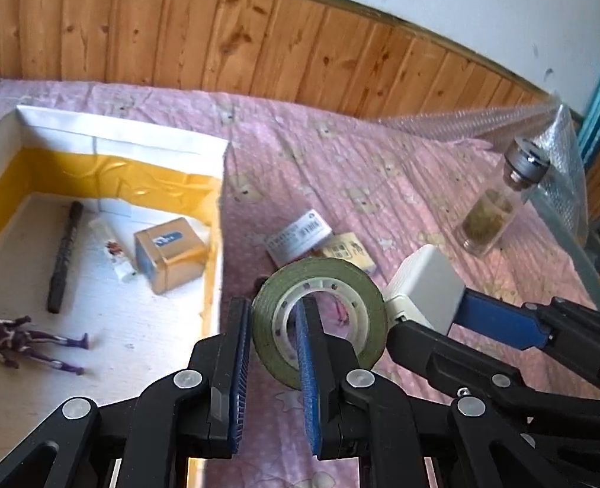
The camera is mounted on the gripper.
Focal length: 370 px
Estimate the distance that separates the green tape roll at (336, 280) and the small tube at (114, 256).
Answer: The estimated distance from the small tube at (114, 256) to the green tape roll at (336, 280) is 270 mm.
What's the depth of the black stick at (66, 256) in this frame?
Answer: Along the camera's viewing axis, the black stick at (66, 256) is 296 mm out.
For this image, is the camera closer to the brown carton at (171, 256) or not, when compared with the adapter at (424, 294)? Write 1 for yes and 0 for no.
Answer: 0
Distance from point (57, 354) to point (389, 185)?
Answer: Point (389, 185) and point (57, 354) are 517 mm apart.
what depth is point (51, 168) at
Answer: The camera is separated from point (51, 168) by 308 mm.
